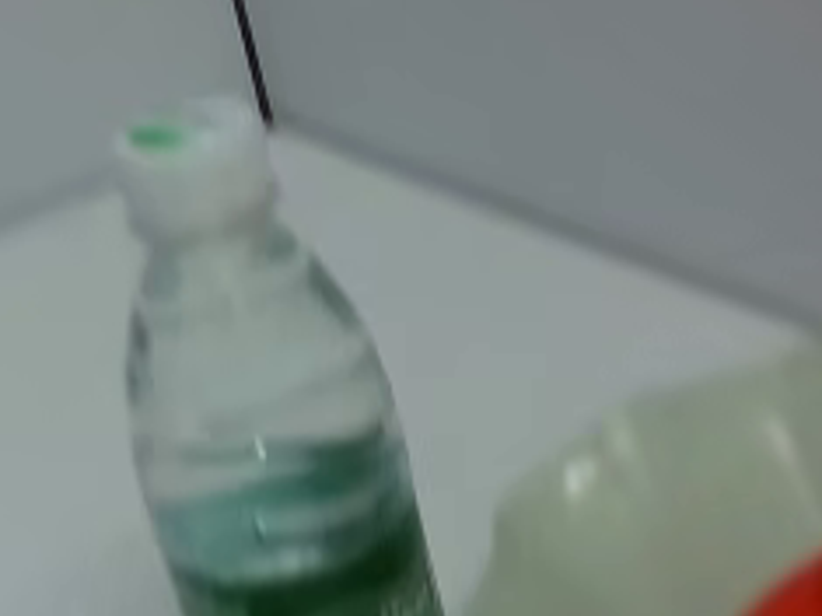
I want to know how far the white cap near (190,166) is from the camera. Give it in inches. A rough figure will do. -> Its depth is about 17 in.
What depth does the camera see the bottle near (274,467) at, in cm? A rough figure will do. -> Close to 45 cm.
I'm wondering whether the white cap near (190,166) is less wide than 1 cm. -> No.
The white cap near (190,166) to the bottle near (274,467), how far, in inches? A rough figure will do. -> It's about 3 in.
